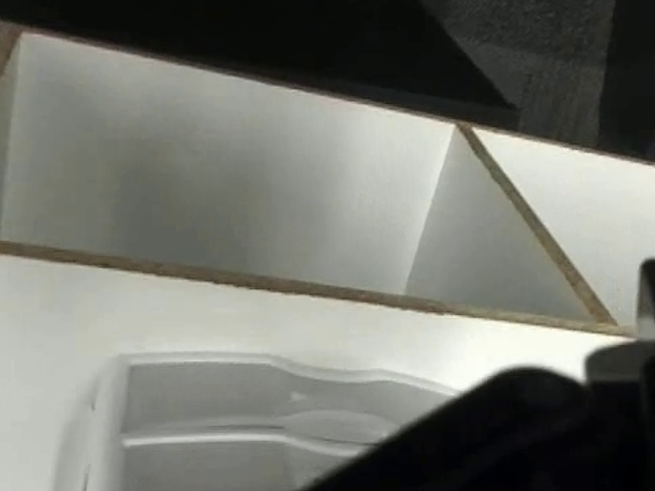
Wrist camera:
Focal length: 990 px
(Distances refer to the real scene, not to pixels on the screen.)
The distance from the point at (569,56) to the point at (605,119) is 10 cm.
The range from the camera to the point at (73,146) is 70 cm.
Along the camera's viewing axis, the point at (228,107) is 70 cm out.
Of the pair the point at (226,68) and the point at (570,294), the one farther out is the point at (226,68).
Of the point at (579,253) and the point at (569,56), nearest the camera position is the point at (579,253).
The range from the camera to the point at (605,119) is 126 cm.
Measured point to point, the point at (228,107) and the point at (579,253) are 30 cm apart.
